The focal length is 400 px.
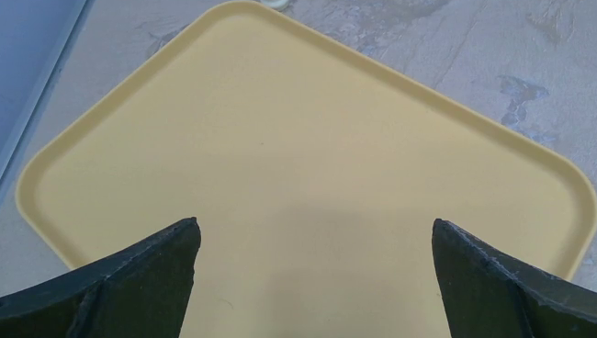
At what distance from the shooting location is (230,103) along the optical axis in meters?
0.285

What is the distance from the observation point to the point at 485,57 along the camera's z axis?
27.0 cm

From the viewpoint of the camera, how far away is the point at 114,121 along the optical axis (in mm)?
295

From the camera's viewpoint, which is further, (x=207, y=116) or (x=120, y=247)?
(x=207, y=116)

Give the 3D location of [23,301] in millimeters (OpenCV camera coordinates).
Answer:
(-53, 26, 81)

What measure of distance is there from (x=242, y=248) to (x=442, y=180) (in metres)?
0.125

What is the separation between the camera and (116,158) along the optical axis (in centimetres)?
27.9

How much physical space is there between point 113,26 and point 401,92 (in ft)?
0.840

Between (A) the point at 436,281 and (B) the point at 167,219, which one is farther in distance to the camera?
(B) the point at 167,219

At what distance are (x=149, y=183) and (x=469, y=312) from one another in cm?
21.7

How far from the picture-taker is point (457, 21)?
0.950 feet

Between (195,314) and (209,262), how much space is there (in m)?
0.029

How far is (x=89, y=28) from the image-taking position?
35.7 cm

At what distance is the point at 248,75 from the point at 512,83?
187mm

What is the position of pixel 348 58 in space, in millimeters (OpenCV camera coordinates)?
(36, -80, 281)

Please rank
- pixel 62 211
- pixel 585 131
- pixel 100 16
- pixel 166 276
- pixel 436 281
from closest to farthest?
1. pixel 166 276
2. pixel 436 281
3. pixel 585 131
4. pixel 62 211
5. pixel 100 16

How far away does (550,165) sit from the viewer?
218 millimetres

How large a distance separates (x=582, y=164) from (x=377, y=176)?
124 millimetres

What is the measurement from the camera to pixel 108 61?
1.093 feet

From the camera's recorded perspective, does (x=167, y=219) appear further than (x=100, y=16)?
No

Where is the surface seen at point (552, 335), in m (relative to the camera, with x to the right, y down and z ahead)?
(0.044, 0.029, 0.065)

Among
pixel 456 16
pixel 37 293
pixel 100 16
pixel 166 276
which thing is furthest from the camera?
pixel 100 16

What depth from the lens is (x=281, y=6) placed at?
1.064ft
